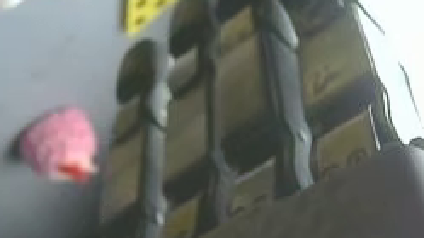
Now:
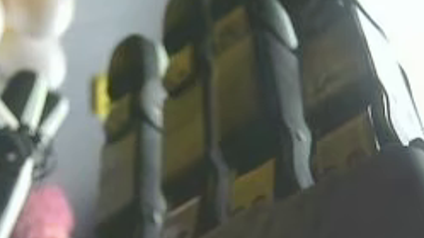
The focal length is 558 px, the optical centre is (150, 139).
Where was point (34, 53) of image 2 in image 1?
out of view
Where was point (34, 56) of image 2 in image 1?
out of view
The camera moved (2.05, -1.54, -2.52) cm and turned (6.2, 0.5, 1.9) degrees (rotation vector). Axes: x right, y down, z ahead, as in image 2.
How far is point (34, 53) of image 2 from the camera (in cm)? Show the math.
Same point in image 1: out of view, so can't triangulate
Depth by eye ≈ 31.0 cm
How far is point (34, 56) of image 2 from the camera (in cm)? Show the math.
Same point in image 1: out of view, so can't triangulate
Depth by eye ≈ 31.1 cm
